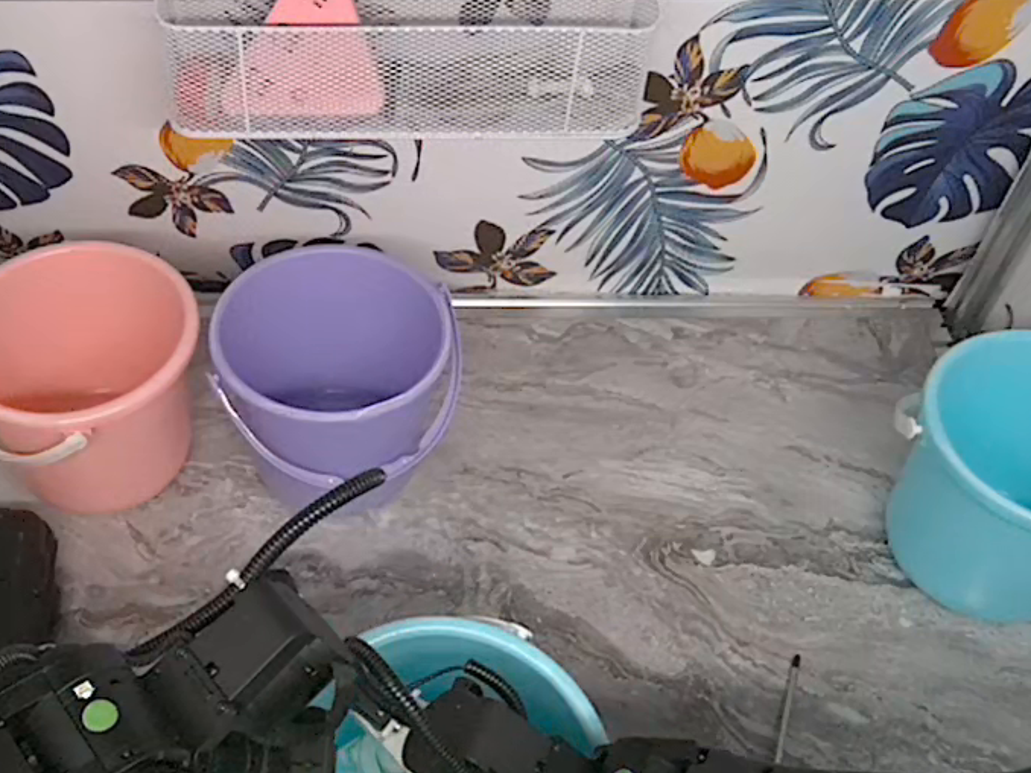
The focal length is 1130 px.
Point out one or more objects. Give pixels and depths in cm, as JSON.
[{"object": "purple plastic bucket", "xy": [365, 346], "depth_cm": 110.0}, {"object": "pink plastic bucket", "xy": [81, 338], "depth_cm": 108.2}]
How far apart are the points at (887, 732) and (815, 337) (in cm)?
45.5
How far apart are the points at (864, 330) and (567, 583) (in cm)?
46.9
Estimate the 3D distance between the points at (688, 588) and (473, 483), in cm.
22.1
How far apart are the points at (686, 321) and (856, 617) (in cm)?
37.6
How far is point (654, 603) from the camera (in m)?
1.011
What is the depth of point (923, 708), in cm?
94.9
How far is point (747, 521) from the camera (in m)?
1.070
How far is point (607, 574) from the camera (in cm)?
103.4
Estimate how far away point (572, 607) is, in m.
1.009
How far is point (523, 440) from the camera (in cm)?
113.4
